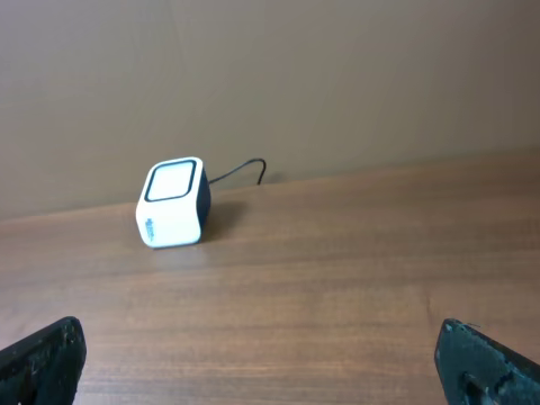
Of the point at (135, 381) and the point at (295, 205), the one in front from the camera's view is the point at (135, 381).
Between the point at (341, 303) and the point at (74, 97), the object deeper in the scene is the point at (74, 97).
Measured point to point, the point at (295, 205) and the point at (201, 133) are 21.5 centimetres apart.
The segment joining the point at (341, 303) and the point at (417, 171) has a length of 30.5 centimetres.
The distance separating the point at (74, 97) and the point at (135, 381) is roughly 51.1 centimetres.
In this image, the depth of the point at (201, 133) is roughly 63.0 centimetres.
